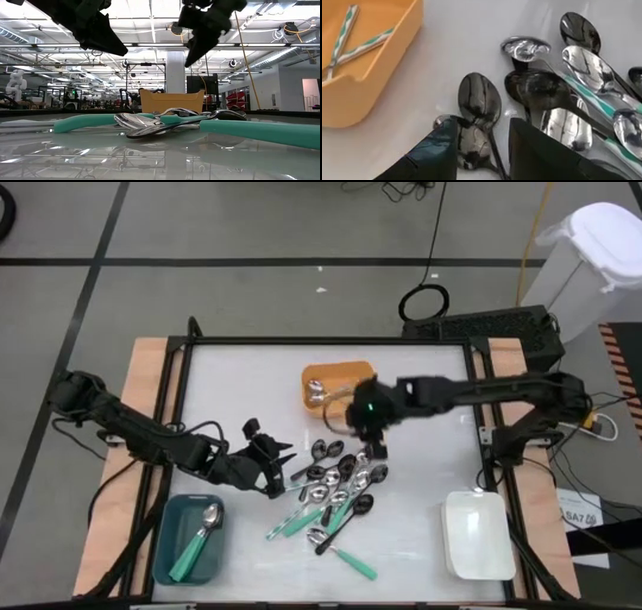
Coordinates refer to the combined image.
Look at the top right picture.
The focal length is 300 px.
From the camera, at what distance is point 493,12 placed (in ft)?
1.24

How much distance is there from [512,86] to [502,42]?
7.3 cm

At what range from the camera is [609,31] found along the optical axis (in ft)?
1.14

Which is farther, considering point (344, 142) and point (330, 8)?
point (330, 8)

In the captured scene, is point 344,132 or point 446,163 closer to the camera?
point 446,163

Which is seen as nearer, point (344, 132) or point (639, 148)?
point (639, 148)

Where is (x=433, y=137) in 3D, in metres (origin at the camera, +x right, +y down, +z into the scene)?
(-0.014, 0.014, 0.087)

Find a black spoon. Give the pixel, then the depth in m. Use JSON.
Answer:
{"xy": [478, 103], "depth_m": 0.275}

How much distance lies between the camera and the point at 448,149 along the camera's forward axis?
0.261ft

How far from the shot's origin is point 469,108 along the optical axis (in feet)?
0.90

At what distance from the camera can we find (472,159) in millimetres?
249

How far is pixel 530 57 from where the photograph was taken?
1.032 feet

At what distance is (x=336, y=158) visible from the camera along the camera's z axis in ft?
0.84

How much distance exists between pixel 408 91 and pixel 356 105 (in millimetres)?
60

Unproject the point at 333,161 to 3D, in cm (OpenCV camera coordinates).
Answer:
(-13.2, 6.4, 25.5)

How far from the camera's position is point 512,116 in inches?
11.09

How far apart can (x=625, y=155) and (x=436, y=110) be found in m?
0.16

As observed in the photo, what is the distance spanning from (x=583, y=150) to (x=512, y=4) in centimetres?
21.2
